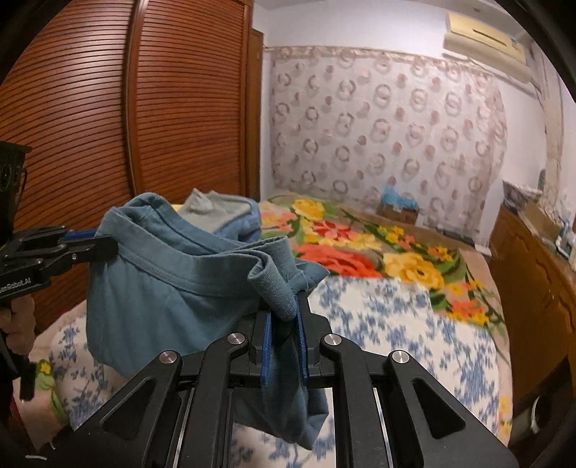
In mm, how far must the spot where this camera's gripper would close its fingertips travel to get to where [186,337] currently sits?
73

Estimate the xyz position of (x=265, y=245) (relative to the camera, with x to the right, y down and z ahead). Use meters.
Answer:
(-0.009, 0.004, 0.128)

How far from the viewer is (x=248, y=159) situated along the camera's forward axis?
1.34 meters

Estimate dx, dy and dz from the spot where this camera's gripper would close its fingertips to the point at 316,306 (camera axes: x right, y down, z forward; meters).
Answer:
(0.056, 0.073, 0.215)

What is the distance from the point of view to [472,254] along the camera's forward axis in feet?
3.19

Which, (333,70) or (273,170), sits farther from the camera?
(273,170)

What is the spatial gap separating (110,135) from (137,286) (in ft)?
2.69

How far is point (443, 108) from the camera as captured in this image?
1.23 meters

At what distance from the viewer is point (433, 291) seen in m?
0.74

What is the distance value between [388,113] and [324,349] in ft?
6.67

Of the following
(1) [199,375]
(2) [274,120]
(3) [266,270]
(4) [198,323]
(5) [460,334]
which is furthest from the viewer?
(2) [274,120]

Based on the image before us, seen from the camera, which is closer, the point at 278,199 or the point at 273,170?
the point at 278,199

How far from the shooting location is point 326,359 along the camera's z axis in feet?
0.24

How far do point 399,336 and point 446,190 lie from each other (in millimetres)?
1842

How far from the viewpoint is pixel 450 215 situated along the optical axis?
5.111 feet

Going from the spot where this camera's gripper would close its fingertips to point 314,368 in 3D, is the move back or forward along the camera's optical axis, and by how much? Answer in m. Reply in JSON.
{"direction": "back", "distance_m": 0.059}

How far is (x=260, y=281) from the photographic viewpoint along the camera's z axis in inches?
3.98

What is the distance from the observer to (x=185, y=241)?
17.8 centimetres

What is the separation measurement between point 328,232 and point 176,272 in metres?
1.05

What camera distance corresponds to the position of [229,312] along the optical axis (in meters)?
0.13

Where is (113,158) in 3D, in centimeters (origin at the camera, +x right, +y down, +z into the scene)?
(-65.3, -31.1, 63.5)

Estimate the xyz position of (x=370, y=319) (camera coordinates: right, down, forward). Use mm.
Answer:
(140, 128, 316)

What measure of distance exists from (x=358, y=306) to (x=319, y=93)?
2.02 metres

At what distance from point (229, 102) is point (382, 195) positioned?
1500 mm

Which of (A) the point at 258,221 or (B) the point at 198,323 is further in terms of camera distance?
(A) the point at 258,221

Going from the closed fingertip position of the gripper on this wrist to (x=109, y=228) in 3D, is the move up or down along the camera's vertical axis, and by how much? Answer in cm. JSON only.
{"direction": "up", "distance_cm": 4.6}

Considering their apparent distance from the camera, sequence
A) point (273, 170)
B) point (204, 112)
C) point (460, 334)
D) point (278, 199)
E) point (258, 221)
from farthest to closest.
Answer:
point (273, 170) > point (278, 199) > point (204, 112) > point (258, 221) > point (460, 334)
